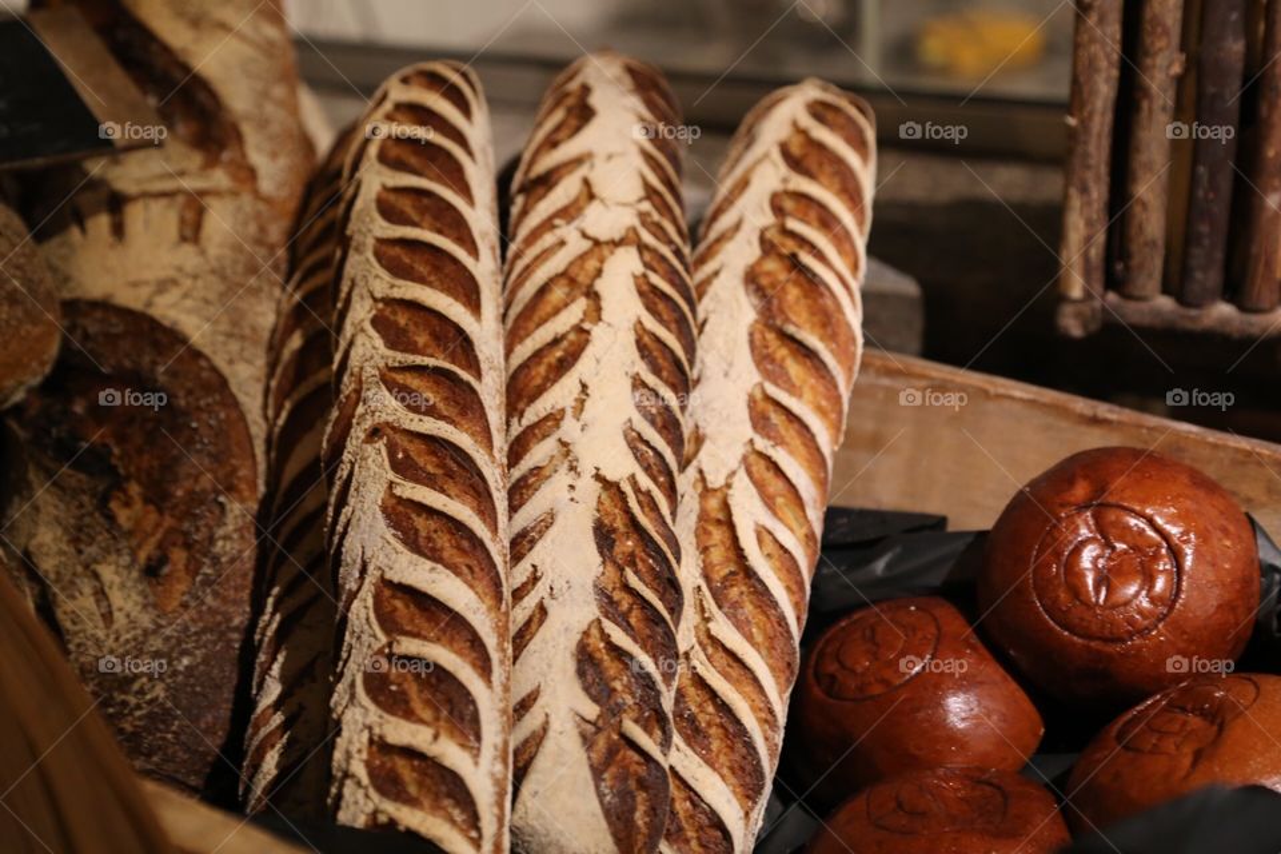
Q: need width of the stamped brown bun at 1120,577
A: Best guess: 11.5 cm.
